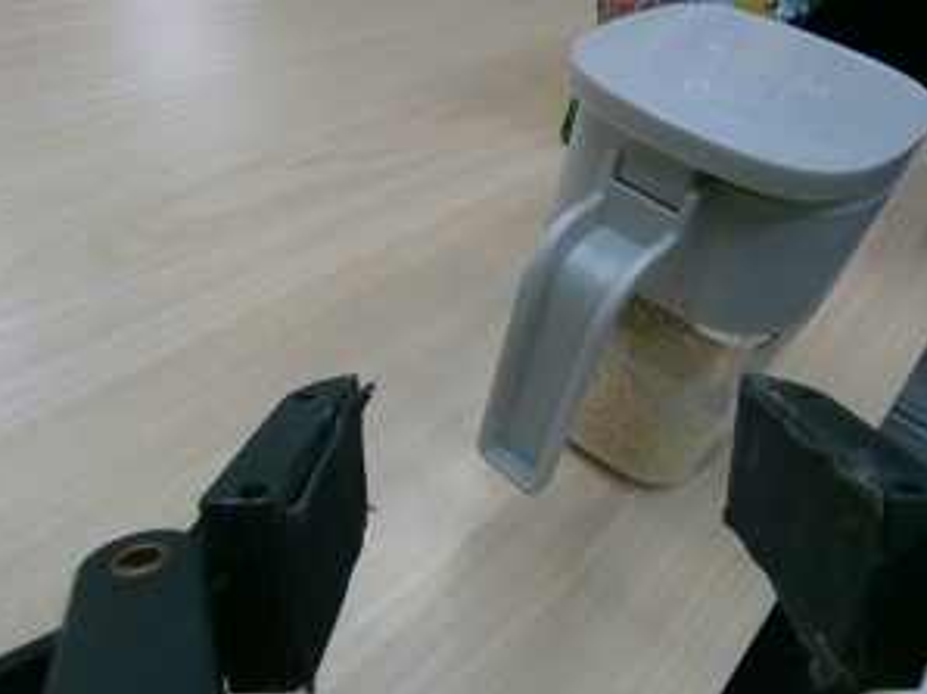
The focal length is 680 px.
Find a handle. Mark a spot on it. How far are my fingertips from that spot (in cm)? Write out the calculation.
Where the fingertips would meet: pixel (555, 418), depth ≈ 11.4 cm
Handle: pixel (620, 231), depth ≈ 14.9 cm
Ahead = object depth - fingertip depth = 14.9 - 11.4 = 3.5 cm
Right of the fingertips ≈ 1.7 cm
Down from the fingertips ≈ -3.9 cm
Straight-line distance = √(ahead² + right² + down²) = √(3.5² + 1.7² + (-3.9)²) = 5.5 cm
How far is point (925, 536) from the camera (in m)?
0.068
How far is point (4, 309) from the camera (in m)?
0.223
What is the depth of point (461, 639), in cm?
17.3
